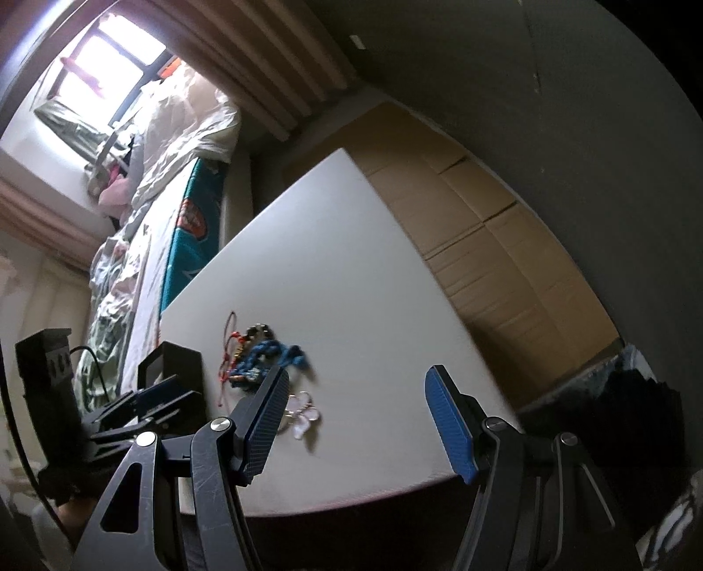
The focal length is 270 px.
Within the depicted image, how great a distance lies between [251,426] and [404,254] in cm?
17.4

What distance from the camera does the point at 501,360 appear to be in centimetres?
52.6

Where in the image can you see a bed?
(145,246)

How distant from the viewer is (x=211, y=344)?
312mm

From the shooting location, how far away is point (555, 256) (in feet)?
1.726

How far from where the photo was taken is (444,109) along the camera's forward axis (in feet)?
2.289

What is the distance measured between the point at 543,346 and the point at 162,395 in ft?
2.182

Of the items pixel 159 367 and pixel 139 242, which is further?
pixel 139 242

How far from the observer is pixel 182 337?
1.179 feet

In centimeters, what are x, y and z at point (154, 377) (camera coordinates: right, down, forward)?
(-29.5, 11.1, 30.8)

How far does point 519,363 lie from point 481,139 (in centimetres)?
61.9

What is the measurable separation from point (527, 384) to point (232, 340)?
0.562 metres

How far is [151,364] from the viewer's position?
0.977 ft

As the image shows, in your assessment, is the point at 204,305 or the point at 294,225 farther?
the point at 204,305

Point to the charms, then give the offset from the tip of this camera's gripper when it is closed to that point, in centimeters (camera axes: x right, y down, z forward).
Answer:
[303, 415], offset (-4.3, 5.8, 8.0)

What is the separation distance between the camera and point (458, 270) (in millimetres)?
651

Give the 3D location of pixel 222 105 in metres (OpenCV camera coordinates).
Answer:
(-0.687, -1.023, 0.998)

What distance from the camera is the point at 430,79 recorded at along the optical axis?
610 mm

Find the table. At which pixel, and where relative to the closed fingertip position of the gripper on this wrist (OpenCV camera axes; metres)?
(352, 263), offset (-0.003, -0.071, 0.109)

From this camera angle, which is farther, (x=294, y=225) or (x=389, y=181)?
(x=389, y=181)
